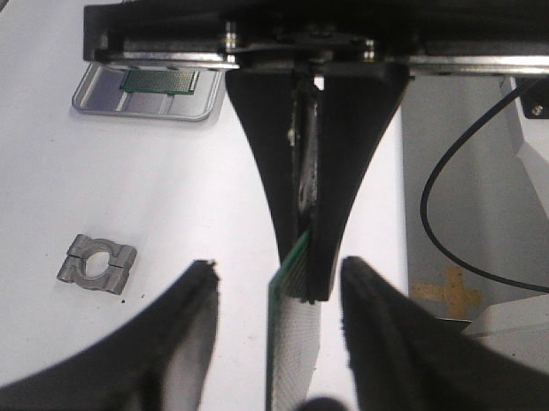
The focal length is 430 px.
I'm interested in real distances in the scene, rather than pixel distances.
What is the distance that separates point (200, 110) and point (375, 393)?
37.2 cm

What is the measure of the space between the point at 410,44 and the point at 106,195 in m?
0.332

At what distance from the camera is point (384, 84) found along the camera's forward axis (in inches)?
4.38

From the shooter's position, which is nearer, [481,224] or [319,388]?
[319,388]

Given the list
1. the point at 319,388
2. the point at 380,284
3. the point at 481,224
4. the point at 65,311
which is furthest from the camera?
the point at 481,224

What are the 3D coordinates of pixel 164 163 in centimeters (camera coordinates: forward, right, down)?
(40.5, -10.3, -4.0)

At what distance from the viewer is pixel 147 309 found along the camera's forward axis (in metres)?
0.096

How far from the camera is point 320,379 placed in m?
0.305

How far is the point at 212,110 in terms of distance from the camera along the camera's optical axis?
43.2cm

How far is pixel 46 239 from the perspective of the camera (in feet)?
1.217

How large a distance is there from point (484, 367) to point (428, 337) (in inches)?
0.49

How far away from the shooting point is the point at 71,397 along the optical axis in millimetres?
59

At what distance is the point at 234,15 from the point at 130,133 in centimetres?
32.5

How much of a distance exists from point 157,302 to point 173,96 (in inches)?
14.81

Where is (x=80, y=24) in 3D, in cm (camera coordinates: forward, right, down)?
(51.2, -23.1, -21.6)

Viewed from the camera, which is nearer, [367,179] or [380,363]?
[380,363]

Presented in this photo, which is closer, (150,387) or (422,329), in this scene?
(150,387)

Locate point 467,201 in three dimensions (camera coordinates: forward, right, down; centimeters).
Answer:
(118.8, 52.4, -1.3)

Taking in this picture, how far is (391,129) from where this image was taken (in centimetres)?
40.7

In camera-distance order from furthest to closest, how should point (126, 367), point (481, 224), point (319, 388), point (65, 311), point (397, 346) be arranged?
1. point (481, 224)
2. point (65, 311)
3. point (319, 388)
4. point (397, 346)
5. point (126, 367)

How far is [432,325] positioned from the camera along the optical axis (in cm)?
9.1

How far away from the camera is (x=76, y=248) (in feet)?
1.154
